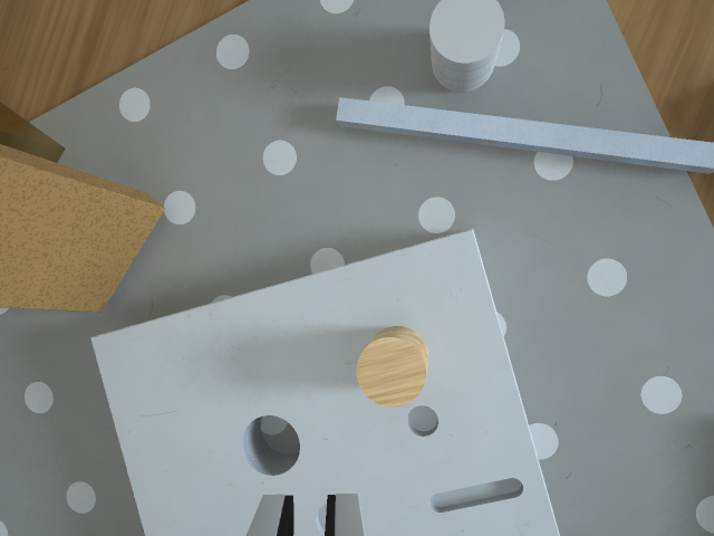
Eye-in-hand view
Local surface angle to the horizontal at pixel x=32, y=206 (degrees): 76 deg
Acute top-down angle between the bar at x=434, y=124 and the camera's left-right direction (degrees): 9 deg
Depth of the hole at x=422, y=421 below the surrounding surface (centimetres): 0.6 centimeters
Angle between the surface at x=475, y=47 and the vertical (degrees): 90 deg
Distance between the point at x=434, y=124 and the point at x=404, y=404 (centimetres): 10.6 centimeters
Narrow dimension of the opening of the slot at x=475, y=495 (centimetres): 0.7 centimeters
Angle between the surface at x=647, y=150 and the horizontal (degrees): 0 deg
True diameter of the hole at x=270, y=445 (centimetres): 2.3 centimeters
